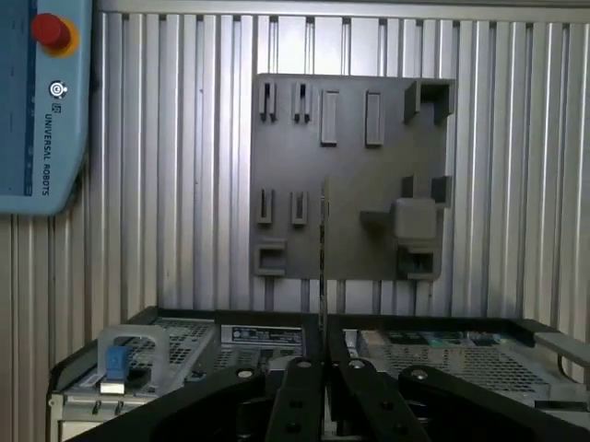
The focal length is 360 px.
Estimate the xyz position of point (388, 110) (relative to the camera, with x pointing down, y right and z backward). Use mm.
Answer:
(-122, 100, -384)

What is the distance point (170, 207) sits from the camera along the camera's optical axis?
1.282ft

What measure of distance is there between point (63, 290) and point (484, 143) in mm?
490

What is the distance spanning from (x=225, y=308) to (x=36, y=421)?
24.5 centimetres

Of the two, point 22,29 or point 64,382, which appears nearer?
point 64,382

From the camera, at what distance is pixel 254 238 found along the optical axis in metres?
0.389

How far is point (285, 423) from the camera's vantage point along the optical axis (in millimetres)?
76

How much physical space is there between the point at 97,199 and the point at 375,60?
13.29 inches

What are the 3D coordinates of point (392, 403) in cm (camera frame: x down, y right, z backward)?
(4.2, 2.3, -8.4)

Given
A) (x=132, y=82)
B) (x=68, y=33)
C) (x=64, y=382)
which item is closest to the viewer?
(x=64, y=382)

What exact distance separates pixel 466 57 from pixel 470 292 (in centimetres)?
25.9

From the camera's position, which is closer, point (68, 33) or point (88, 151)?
point (68, 33)

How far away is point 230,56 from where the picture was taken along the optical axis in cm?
39.1

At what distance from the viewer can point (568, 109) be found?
1.303ft

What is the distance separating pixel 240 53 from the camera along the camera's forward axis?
39.2cm

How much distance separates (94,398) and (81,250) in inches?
8.33

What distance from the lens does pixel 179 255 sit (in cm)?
39.4

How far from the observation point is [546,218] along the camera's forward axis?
39.9 centimetres

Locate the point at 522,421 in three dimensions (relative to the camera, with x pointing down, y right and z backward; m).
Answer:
(0.043, 0.049, -0.078)

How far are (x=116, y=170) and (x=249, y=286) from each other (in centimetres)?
19.1

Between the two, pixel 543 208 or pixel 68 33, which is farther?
pixel 543 208

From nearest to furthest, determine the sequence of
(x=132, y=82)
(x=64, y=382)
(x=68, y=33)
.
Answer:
(x=64, y=382)
(x=68, y=33)
(x=132, y=82)

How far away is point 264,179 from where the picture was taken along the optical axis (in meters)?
0.385
